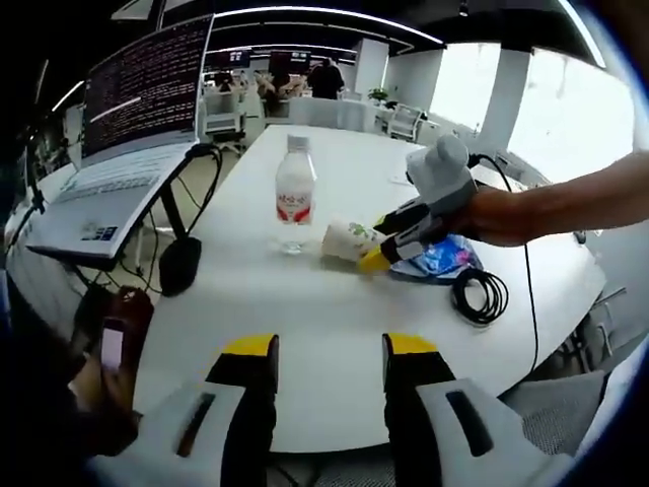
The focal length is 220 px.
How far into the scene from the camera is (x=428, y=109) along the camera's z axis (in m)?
3.67

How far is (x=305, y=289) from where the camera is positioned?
0.918ft

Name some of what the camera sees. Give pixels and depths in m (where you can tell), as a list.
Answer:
- bottle (295, 194): 0.251 m
- black mouse (181, 264): 0.251 m
- cup (349, 240): 0.287 m
- white table (334, 163): 0.619 m
- coiled black cable (480, 294)
- blue packet (440, 256): 0.340 m

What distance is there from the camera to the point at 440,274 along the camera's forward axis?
0.32 metres

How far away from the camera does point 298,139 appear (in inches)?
8.59

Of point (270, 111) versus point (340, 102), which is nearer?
point (340, 102)

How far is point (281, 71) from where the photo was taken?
2355 mm

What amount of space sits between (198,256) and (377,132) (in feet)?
11.36

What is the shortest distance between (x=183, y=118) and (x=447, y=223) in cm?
40.2

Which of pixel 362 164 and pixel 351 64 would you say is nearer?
pixel 362 164

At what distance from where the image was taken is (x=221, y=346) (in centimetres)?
20.0

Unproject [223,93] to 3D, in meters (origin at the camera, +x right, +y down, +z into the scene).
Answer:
(-1.298, -1.784, 1.888)

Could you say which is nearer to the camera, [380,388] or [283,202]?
[380,388]

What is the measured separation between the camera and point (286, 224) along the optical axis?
28.2 cm

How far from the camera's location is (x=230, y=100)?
197.6 cm

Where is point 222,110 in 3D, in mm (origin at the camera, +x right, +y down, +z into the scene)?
(-1332, -1615, 2020)

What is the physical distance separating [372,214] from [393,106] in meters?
3.44

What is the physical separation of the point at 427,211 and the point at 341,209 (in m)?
0.20
